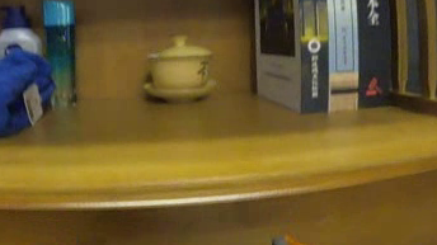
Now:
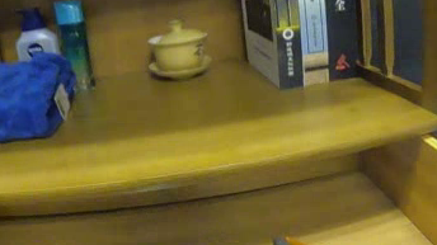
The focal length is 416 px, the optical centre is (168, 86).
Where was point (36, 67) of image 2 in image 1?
[9, 62]
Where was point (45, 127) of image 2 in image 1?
[3, 123]
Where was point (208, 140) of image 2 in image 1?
[213, 152]
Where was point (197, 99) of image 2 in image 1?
[197, 118]
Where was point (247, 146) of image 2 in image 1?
[267, 160]
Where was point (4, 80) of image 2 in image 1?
out of view
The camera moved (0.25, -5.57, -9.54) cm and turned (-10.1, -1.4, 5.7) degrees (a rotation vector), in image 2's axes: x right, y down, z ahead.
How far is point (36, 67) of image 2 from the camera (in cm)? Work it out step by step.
Match in image 1: (9, 62)
Lens distortion: too large to triangulate
Depth by eye ≈ 49.0 cm
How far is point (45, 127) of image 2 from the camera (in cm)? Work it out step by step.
Match in image 1: (3, 123)
Lens distortion: too large to triangulate
Depth by eye ≈ 41.1 cm
